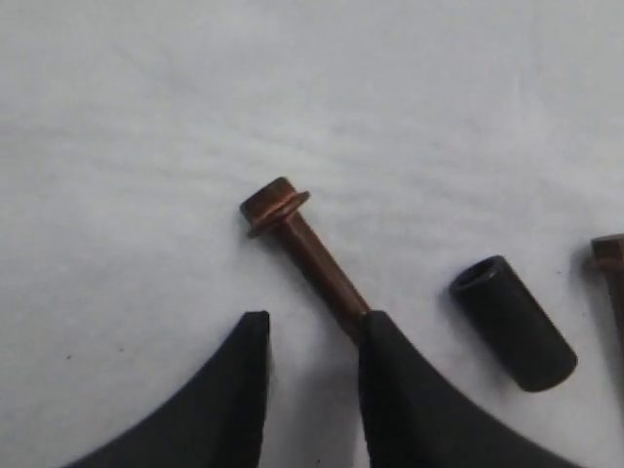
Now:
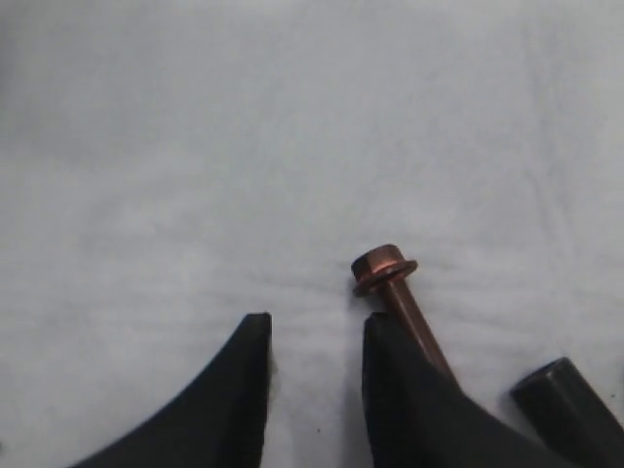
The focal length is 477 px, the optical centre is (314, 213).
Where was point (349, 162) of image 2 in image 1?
[354, 18]
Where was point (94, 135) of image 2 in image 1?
out of view
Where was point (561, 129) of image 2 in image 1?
[554, 25]
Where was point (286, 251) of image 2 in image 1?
[281, 105]
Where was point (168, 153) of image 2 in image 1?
out of view
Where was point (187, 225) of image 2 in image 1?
[163, 57]
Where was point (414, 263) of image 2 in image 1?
moved
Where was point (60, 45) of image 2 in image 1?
out of view
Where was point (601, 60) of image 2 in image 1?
out of view
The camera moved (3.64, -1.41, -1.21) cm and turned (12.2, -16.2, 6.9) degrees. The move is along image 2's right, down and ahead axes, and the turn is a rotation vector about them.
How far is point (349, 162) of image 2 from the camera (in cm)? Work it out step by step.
In image 1: (354, 18)
Lens distortion: small
Corrected for the turn = (354, 18) rotated by (-12.2, 16.2, -6.9) degrees = (472, 110)
Disparity in x = 472 − 349 = 123 px
Pixels from centre = 472 − 314 = 158 px
Depth = (focal length × move right − pixels from centre × move ahead) / disparity = (477 × 3.64 − 158 × (-1.21)) / 123 = (1736.28 − (-191.18)) / 123 = 1927.46 / 123 = 15.7 cm
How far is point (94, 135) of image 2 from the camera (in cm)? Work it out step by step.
In image 1: out of view, so can't triangulate
Depth ≈ 17.4 cm
